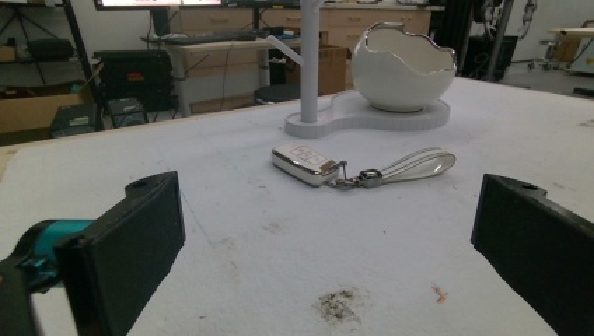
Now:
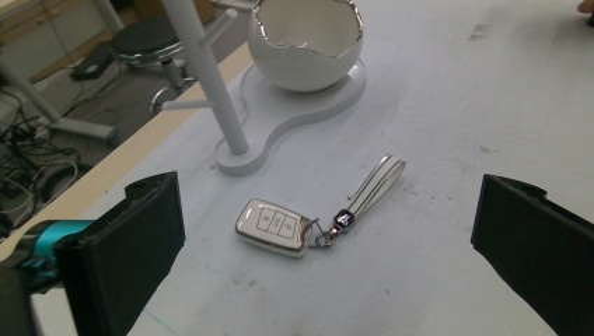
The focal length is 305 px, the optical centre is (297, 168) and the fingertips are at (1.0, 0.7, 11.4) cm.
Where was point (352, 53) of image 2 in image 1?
[438, 83]
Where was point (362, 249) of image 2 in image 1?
[376, 201]
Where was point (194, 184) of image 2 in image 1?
[259, 132]
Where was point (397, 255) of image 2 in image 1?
[411, 214]
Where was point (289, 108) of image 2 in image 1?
[365, 113]
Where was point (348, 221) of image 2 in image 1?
[374, 177]
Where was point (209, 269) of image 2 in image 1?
[235, 169]
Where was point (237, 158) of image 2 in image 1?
[302, 123]
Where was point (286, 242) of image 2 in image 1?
[308, 166]
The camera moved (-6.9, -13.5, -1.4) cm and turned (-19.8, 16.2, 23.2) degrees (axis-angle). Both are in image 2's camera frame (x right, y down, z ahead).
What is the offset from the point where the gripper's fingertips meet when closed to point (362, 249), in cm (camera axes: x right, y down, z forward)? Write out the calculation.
Match in image 1: (376, 201)
Lens distortion: small
With the camera's turn undone = (376, 201) rotated by (19.8, -16.2, -23.2) degrees = (276, 80)
Parallax in y = 80 - 249 = -169 px
Pixels from centre = 80 - 168 = -88 px
Depth = (focal length * move down - pixels from centre * move ahead) / parallax = (305 * (-13.5) - (-88) * (-1.4)) / (-169) = (-4117.5 - 123.2) / (-169) = -4240.7 / (-169) = 25.1 cm
Right of the camera = (x - centre x) * depth / focal length = (362 - 297) * 25.1 / 305 = 5.3 cm
Down from the camera = (y - centre y) * depth / focal length = (249 - 168) * 25.1 / 305 = 6.7 cm
Offset = (right, down, depth) - fingertips = (5.3, 6.7, 25.1) - (1.0, 0.7, 11.4) = (4.3, 6.0, 13.7) cm
Between the fingers? no
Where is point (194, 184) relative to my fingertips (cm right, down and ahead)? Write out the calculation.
Match in image 1: (259, 132)
Lens distortion: small
With the camera's turn undone = (259, 132) rotated by (19.8, -16.2, -23.2) degrees = (120, 52)
Parallax in y = 52 - 184 = -132 px
Pixels from centre = 52 - 168 = -116 px
Depth = (focal length * move down - pixels from centre * move ahead) / parallax = (305 * (-13.5) - (-116) * (-1.4)) / (-132) = (-4117.5 - 162.4) / (-132) = -4279.9 / (-132) = 32.4 cm
Right of the camera = (x - centre x) * depth / focal length = (194 - 297) * 32.4 / 305 = -10.9 cm
Down from the camera = (y - centre y) * depth / focal length = (184 - 168) * 32.4 / 305 = 1.7 cm
Offset = (right, down, depth) - fingertips = (-10.9, 1.7, 32.4) - (1.0, 0.7, 11.4) = (-11.9, 1.0, 21.0) cm
Between the fingers? no
